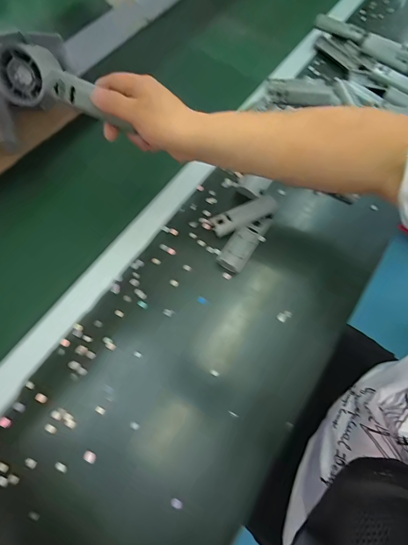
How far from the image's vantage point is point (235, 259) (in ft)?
1.447

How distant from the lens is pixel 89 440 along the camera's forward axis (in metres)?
0.355

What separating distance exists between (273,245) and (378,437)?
386mm

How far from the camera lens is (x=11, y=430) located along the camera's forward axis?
0.355 metres

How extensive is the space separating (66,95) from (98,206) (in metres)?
0.371

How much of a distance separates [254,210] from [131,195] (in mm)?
345

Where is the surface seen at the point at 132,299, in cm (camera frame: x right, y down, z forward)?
(-9.9, 3.7, 42.0)

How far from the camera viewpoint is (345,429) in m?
0.415

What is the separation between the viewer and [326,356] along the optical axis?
43.0 centimetres

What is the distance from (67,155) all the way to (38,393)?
1.565 feet

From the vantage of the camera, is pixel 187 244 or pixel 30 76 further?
pixel 187 244

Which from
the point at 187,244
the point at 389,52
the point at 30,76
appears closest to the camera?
the point at 30,76

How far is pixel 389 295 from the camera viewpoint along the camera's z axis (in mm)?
1165

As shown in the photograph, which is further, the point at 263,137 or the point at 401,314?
the point at 401,314

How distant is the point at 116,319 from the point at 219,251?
17.4cm

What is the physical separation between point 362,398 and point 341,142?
33.8 cm

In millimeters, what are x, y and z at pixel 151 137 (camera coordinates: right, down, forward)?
(-62, -157, 354)

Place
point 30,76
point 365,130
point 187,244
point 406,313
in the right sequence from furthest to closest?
point 406,313 → point 187,244 → point 30,76 → point 365,130

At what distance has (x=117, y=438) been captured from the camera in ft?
1.189

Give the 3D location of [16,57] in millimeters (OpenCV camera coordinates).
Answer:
(-204, -235, 332)

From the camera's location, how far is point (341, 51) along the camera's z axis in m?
0.629

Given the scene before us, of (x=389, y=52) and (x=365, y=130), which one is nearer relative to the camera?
(x=365, y=130)

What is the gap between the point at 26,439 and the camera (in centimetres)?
35.1
